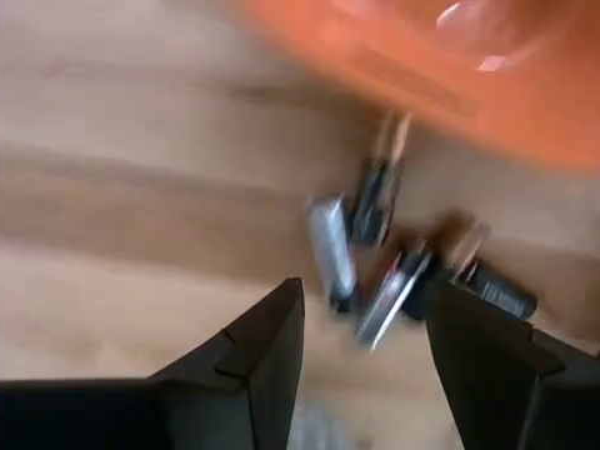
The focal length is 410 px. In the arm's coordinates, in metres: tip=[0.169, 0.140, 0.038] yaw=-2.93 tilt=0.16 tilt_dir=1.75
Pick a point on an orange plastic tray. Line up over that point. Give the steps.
Orange plastic tray: at (513, 75)
Where the gripper would land: (364, 218)
Offset right in the image ≈ 0.043 m
Offset up in the image ≈ 0.049 m
Image right, in the arm's axes = (cos(yaw), sin(yaw)) = (cos(-2.93), sin(-2.93)) = (-0.978, -0.210)
Image up, in the arm's axes = (-sin(yaw), cos(yaw)) = (0.210, -0.978)
Move = offset right · image right + offset up · image up = 0.043 · (-0.978, -0.210) + 0.049 · (0.210, -0.978) = (-0.032, -0.057) m
Goal = tip + move = (0.169, 0.140) + (-0.032, -0.057) = (0.137, 0.083) m
Distance to move = √((-0.032)² + (-0.057)²) = 0.065 m
Already lined up (within 0.02 m)? 0.065 ≥ 0.02, so no
